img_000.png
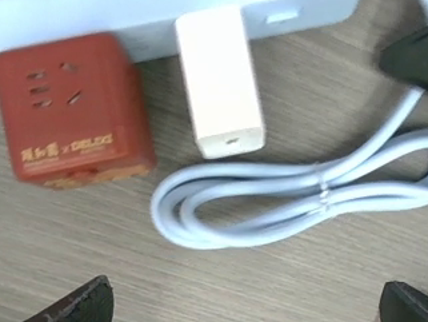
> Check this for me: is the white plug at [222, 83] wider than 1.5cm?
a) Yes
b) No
a)
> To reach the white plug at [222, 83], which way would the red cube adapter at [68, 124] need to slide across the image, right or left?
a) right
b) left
a)
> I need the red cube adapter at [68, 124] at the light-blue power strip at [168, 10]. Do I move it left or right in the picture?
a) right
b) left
a)
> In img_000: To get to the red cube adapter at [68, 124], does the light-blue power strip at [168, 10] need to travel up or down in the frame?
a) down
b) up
a)
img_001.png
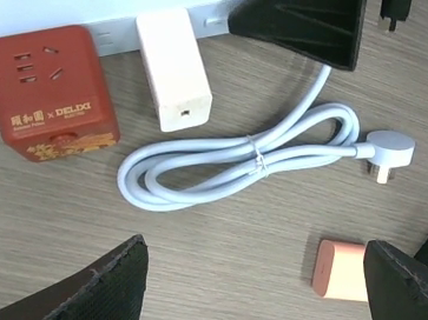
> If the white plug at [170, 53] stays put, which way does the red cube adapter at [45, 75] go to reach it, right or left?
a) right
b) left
a)
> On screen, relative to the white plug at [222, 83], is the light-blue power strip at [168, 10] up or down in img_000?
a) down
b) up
b)
